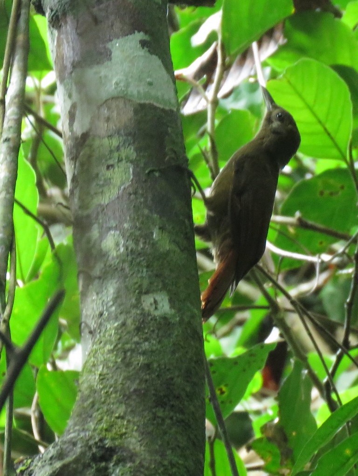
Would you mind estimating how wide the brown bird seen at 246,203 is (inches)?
Roughly 2.2 inches.
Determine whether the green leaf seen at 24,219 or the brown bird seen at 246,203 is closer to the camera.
The green leaf.
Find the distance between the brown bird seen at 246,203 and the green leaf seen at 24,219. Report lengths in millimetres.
roughly 201 millimetres
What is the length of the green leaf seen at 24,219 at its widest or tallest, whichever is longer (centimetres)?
About 9.3 centimetres.
